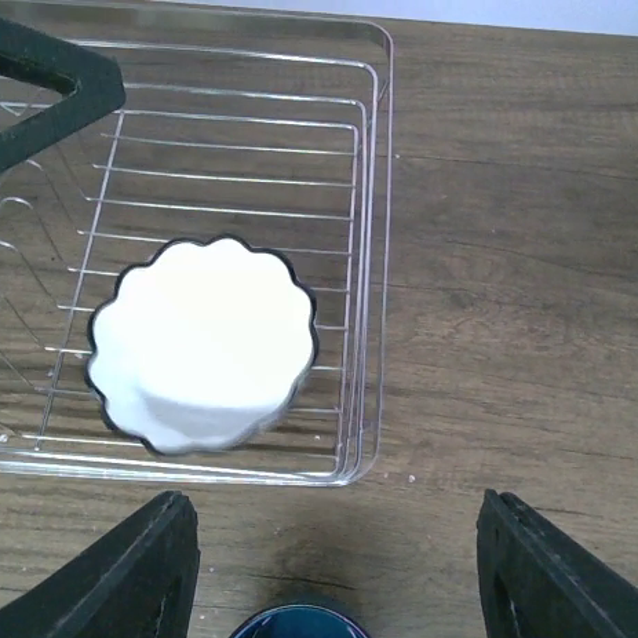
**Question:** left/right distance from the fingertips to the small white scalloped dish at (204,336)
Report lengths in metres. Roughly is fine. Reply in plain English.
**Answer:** To be in line with the small white scalloped dish at (204,336), the fingertips should slide 0.08 metres to the left.

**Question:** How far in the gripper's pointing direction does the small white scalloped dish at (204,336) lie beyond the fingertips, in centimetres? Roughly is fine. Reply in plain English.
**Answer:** Looking down the gripper's axis, the fingertips are behind the small white scalloped dish at (204,336) by 21 centimetres.

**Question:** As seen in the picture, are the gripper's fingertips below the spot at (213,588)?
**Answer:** No.

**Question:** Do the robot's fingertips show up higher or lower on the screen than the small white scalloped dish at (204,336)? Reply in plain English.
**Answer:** The robot's fingertips are lower in the image.

